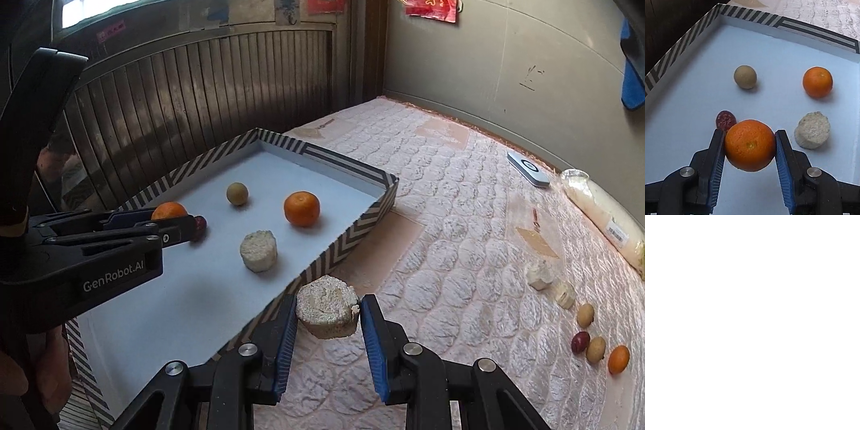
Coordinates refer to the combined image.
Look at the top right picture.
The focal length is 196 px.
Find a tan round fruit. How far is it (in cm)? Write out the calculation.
Position in the image: (745, 77)
Endpoints: (745, 65), (745, 89)
Size in the image = 89 - 65 = 24 px
Physical size: about 2.6 cm
Distance from the camera = focal length * physical size / size in the image = 196 * 2.6 / 24 = 21.2 cm
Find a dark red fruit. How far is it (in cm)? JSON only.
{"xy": [725, 119], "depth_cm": 17.2}
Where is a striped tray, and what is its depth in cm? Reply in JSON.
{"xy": [814, 30], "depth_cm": 24.5}
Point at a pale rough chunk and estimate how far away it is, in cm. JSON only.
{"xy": [812, 130], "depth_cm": 16.6}
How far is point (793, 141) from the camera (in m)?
0.18
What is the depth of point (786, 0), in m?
0.36
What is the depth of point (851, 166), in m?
0.16
